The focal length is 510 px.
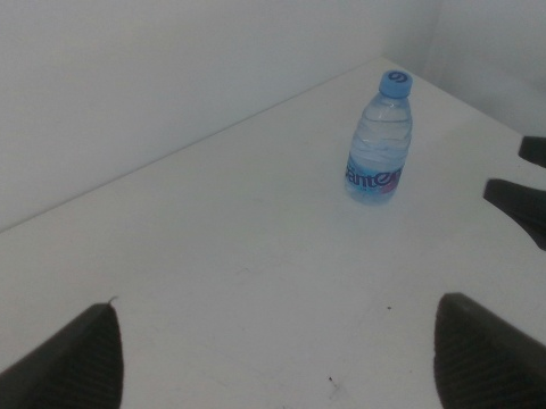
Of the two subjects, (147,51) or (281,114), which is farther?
(281,114)

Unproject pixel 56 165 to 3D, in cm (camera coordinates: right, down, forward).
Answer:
(-25.6, -4.6, 60.5)

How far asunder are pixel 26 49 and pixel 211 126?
281 millimetres

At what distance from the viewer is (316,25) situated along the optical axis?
75.2cm

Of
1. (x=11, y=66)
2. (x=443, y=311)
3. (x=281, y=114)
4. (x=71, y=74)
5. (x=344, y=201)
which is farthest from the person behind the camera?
(x=281, y=114)

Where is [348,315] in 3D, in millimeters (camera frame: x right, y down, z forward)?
(78, 115, 538)

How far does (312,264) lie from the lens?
586 mm

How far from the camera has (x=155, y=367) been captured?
0.49m

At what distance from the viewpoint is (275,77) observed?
761 mm

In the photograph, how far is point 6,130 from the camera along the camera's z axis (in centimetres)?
53.6

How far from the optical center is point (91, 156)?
2.069ft

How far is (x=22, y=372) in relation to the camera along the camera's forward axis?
0.09 m

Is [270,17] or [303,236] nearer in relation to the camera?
[303,236]

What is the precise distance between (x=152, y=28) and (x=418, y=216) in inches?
14.98

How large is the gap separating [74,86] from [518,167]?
56.5 cm

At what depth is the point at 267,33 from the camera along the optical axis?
699 mm

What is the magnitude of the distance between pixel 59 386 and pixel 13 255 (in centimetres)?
56.9

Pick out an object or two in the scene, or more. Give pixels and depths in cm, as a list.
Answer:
- bottle (378,152): 56.4 cm
